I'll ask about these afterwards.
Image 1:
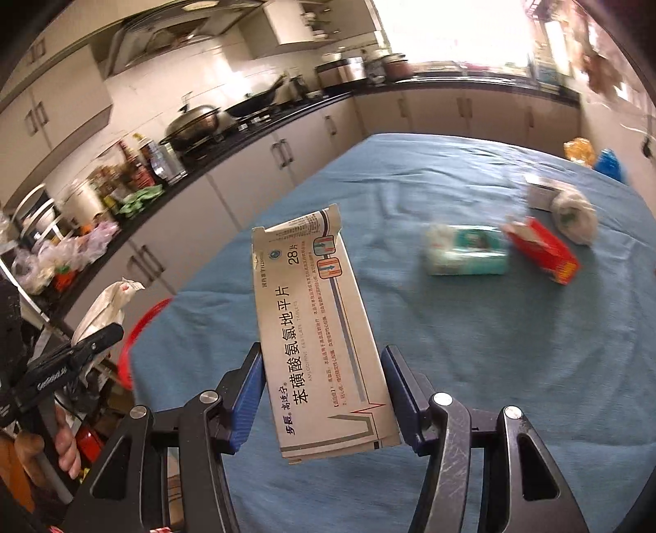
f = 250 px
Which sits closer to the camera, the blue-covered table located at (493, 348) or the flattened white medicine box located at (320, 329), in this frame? The flattened white medicine box
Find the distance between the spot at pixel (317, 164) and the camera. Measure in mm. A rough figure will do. Approx. 1287 millimeters
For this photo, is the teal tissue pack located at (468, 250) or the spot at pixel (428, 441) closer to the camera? The spot at pixel (428, 441)
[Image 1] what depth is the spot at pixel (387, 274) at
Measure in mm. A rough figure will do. Approx. 237 millimeters
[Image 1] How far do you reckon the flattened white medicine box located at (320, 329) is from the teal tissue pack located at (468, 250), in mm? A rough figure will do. Approx. 173 millimeters
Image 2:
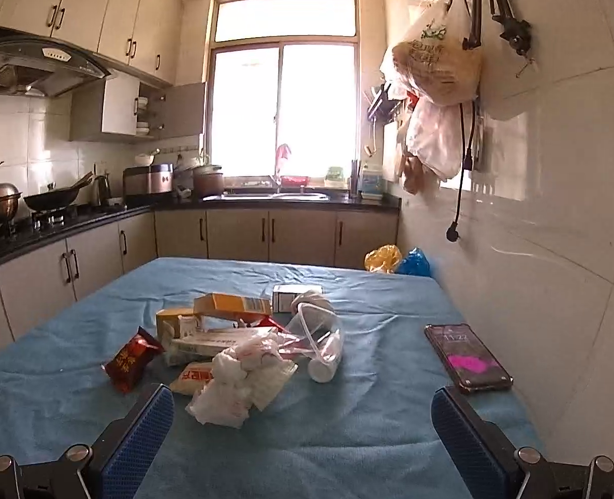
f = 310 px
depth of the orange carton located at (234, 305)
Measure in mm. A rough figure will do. Approx. 377 millimeters
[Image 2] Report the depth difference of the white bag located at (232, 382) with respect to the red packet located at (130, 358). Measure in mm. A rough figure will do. Approx. -57 millimeters
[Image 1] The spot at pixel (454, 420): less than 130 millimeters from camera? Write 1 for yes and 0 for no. 1
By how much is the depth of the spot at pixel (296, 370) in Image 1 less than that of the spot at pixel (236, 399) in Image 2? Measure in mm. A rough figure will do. 131 millimeters
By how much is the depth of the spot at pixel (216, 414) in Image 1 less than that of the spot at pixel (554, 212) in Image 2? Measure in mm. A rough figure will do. 337 millimeters
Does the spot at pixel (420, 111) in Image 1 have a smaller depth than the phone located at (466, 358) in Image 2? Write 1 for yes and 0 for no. 0
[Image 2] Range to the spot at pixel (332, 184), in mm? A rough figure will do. Approx. 2207 millimeters
